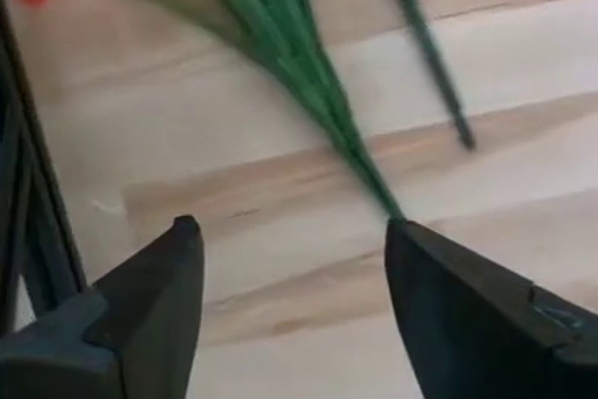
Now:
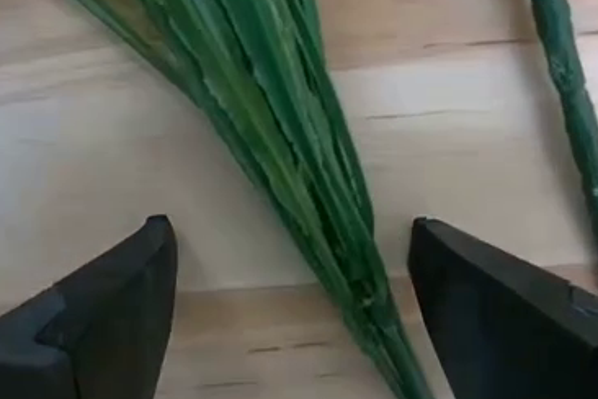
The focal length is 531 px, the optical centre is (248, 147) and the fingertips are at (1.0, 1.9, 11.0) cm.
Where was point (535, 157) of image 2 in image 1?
[417, 74]
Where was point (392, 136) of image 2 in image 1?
[356, 72]
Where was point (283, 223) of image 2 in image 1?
[311, 117]
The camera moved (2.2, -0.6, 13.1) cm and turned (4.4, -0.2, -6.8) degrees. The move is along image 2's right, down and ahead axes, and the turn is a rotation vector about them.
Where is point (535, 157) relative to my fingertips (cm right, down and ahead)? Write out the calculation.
Match in image 1: (417, 74)
Lens distortion: small
Corrected for the turn = (417, 74) rotated by (-4.4, 0.2, 6.8) degrees = (423, 136)
Shift in x = 423 - 535 = -112 px
Pixels from centre = 423 - 248 = 175 px
Depth = (focal length * move right - pixels from centre * move ahead) / shift = (531 * 2.2 - 175 * 13.1) / (-112) = (1168.2 - 2292.5) / (-112) = -1124.3 / (-112) = 10.0 cm
Right of the camera = (x - centre x) * depth / focal length = (535 - 248) * 10.0 / 531 = 5.4 cm
Down from the camera = (y - centre y) * depth / focal length = (157 - 147) * 10.0 / 531 = 0.2 cm
Offset = (right, down, depth) - fingertips = (5.4, 0.2, 10.0) - (1.0, 1.9, 11.0) = (4.4, -1.7, -1.0) cm
If I closed now, would that point be between the fingertips? no
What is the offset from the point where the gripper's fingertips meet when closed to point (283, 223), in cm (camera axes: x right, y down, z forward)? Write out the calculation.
Match in image 1: (311, 117)
Lens distortion: small
Corrected for the turn = (311, 117) rotated by (-4.4, 0.2, 6.8) degrees = (314, 165)
Shift in y = 165 - 223 = -58 px
Pixels from centre = 165 - 147 = 18 px
Depth = (focal length * move down - pixels from centre * move ahead) / shift = (531 * (-0.6) - 18 * 13.1) / (-58) = (-318.6 - 235.8) / (-58) = -554.4 / (-58) = 9.6 cm
Right of the camera = (x - centre x) * depth / focal length = (283 - 248) * 9.6 / 531 = 0.6 cm
Down from the camera = (y - centre y) * depth / focal length = (223 - 147) * 9.6 / 531 = 1.4 cm
Offset = (right, down, depth) - fingertips = (0.6, 1.4, 9.6) - (1.0, 1.9, 11.0) = (-0.4, -0.5, -1.4) cm
If I closed now, would that point be between the fingertips? yes
